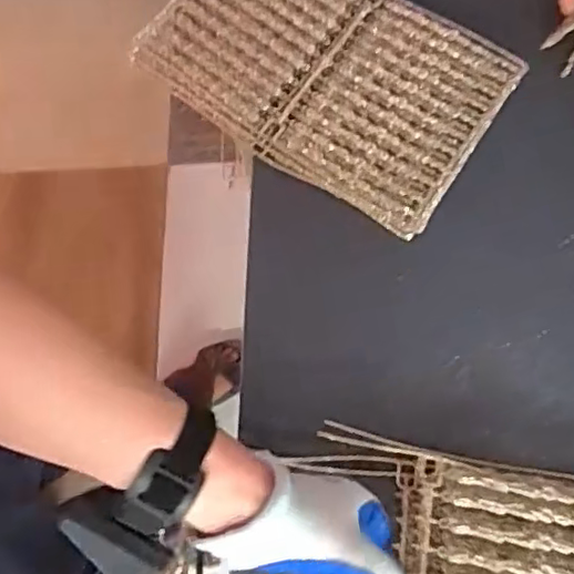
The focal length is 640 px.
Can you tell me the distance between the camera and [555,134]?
2.024 ft

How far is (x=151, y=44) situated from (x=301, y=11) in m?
0.162

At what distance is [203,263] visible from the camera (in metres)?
1.379

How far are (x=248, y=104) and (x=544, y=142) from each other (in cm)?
30.5

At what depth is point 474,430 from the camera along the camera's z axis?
57.3cm

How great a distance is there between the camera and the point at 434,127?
2.019 feet

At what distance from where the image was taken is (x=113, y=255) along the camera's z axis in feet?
5.181

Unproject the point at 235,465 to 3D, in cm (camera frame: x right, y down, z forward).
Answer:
(-2.8, 10.1, 40.6)

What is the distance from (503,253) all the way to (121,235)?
1126 millimetres

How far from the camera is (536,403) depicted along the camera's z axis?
22.76 inches

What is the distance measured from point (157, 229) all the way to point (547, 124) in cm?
108.9

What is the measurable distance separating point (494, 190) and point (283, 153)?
0.213 metres

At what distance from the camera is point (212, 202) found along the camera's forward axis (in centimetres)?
136.6

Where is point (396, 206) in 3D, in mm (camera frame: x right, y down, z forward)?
(108, -81, 608)

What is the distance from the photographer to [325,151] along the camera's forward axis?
2.020ft

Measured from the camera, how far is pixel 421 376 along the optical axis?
593 mm

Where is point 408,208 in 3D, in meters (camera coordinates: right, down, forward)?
(0.120, -0.079, 0.607)

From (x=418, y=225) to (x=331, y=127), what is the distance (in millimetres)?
130
